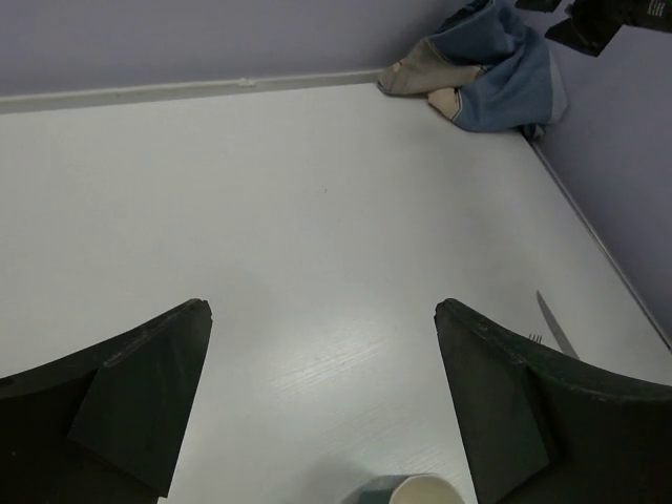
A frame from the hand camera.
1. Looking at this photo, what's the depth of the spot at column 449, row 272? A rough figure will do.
About 58 cm.
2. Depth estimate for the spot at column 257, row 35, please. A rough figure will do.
I'd estimate 58 cm.
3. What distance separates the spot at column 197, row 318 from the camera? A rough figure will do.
Around 14 cm.
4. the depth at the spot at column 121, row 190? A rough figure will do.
It's about 48 cm away.
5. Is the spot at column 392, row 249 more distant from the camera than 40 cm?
yep
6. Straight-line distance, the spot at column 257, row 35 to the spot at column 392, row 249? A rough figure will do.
It comes to 36 cm.
